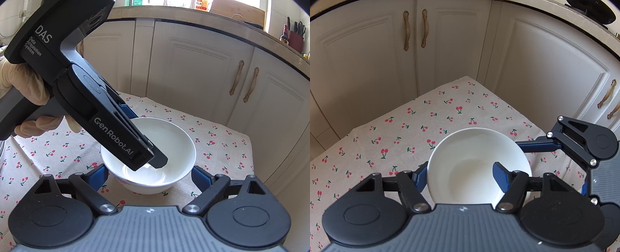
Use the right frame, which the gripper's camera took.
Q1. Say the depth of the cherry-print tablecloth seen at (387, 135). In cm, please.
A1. Maybe 21 cm.

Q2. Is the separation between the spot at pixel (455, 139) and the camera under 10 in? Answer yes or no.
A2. Yes

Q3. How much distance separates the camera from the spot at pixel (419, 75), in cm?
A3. Roughly 52 cm.

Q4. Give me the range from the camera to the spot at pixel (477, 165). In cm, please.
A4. 17 cm or so.

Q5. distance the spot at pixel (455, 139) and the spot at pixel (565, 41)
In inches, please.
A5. Around 22 in.

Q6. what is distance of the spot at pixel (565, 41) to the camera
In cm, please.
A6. It's roughly 36 cm from the lens.

